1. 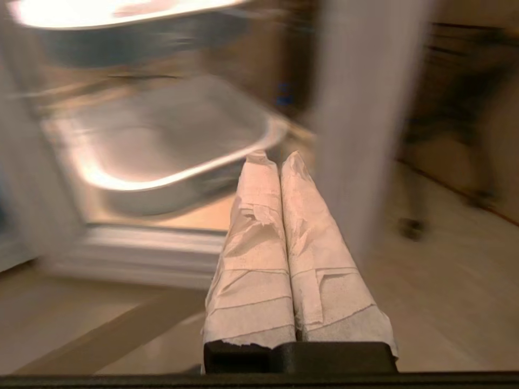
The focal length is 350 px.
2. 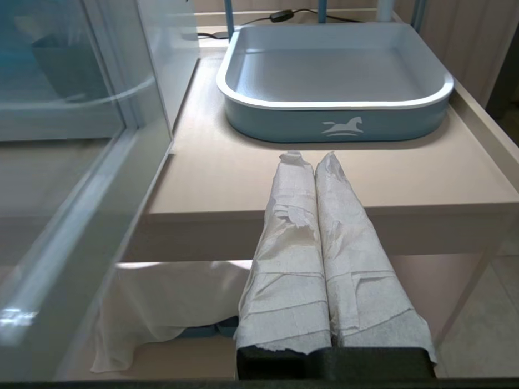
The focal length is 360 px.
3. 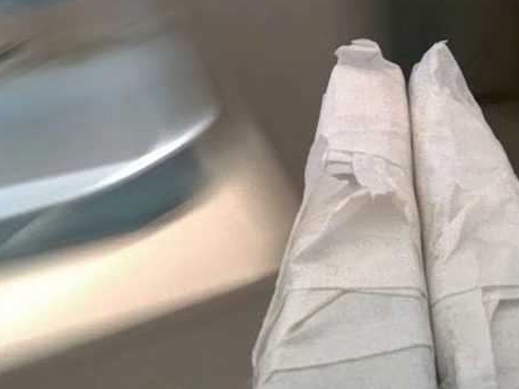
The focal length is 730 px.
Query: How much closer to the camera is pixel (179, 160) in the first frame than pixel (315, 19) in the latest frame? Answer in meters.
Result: 0.593 m
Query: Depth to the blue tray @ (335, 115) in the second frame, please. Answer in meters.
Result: about 0.472 m
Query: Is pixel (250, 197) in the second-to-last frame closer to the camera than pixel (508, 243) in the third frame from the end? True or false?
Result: true
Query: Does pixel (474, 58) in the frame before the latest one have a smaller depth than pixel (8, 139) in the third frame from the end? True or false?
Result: false
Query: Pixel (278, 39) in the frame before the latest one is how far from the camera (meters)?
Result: about 0.734 m
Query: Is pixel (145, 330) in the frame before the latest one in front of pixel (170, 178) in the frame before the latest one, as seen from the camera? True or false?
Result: false
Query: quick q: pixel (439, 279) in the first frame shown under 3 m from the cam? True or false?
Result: true
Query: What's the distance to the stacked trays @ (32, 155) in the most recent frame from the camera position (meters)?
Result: about 0.841 m
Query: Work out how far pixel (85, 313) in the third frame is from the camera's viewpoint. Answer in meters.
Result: about 0.594 m
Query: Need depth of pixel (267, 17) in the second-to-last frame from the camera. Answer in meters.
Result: about 0.886 m
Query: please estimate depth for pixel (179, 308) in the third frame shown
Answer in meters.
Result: about 0.596 m
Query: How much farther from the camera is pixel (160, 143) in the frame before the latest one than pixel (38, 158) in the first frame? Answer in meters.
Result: 0.144 m
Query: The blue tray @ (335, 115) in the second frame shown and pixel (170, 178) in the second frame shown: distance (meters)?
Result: about 0.229 m
